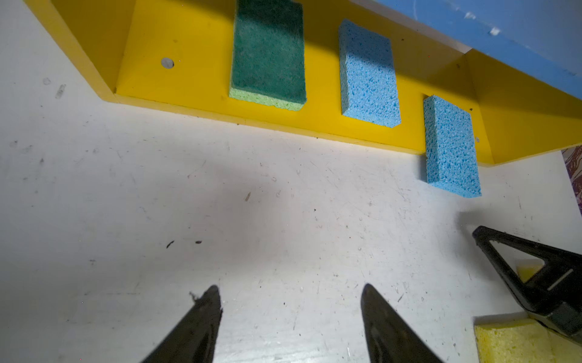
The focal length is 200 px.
1. Reading the image line by line, starting at the top like a page of text, which of the green sponge near (267, 73) or the blue sponge near (451, 156) comes earlier?
A) the green sponge
B) the blue sponge
A)
2. Scanning the image from left to right, is the green sponge near (267, 73) passed before the blue sponge near (451, 156)?
A) no
B) yes
B)
3. Would the blue sponge near (451, 156) be cut away before the middle if you cropped the photo bit by bit from its right side?
A) yes
B) no
A)
